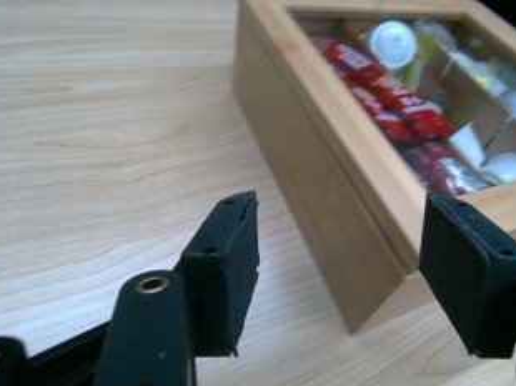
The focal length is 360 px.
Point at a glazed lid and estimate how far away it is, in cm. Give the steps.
Location: (393, 39)
Edges: (377, 27), (410, 59)
Size in pixels = √((410 − 377)² + (59 − 27)²) = 46 px
True size ≈ 3.7 cm
Distance from the camera = focal length × true size ÷ size in pixels = 360 × 3.7 ÷ 46 = 29.0 cm
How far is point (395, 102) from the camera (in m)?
0.219
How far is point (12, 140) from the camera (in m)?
0.238
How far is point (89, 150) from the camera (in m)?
0.246
